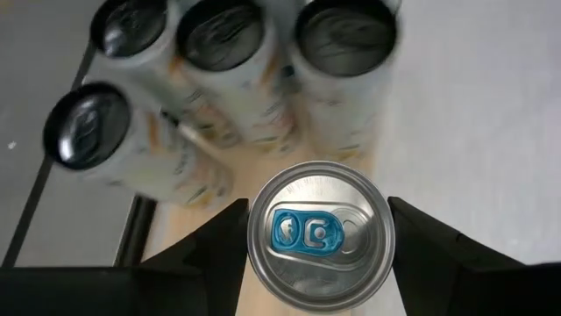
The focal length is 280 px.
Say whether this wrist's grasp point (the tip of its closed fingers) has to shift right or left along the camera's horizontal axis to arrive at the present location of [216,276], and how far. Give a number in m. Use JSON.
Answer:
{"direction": "left", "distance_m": 0.026}

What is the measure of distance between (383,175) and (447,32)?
20.3 cm

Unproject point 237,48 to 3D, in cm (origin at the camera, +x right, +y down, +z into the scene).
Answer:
(-2.5, -6.1, 15.5)

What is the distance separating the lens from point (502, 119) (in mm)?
308

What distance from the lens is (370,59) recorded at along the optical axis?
13.9 centimetres

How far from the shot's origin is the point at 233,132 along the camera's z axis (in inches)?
11.07

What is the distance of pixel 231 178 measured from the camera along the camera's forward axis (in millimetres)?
292

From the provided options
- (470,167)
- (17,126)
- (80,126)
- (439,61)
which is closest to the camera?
(80,126)

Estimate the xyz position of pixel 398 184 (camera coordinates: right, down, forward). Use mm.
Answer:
(125, 26, 307)

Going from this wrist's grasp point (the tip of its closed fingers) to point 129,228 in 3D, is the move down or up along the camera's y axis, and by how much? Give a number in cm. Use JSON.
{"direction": "down", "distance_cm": 6.1}

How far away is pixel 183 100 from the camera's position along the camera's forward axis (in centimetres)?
20.9

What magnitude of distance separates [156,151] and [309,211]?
0.113 metres

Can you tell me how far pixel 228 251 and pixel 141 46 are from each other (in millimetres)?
147

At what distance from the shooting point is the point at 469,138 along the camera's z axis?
0.309 meters

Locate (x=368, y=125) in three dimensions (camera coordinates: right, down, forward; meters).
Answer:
(0.061, -0.025, 0.203)

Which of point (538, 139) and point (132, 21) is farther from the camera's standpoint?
point (538, 139)

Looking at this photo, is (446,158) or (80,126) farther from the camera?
(446,158)

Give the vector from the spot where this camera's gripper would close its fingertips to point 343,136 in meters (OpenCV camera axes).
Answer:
(0.033, -0.037, 0.096)

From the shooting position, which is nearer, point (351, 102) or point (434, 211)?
point (351, 102)

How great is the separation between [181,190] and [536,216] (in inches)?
13.09

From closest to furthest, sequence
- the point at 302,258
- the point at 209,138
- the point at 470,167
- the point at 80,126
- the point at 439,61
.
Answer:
the point at 302,258 → the point at 80,126 → the point at 209,138 → the point at 470,167 → the point at 439,61

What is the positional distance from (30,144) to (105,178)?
181.5 centimetres

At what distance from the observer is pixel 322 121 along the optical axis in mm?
191

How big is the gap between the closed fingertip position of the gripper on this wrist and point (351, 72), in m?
0.073

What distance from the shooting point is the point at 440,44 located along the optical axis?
0.348 meters

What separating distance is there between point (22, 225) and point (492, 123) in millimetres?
1832

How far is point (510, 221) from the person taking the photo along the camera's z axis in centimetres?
27.8
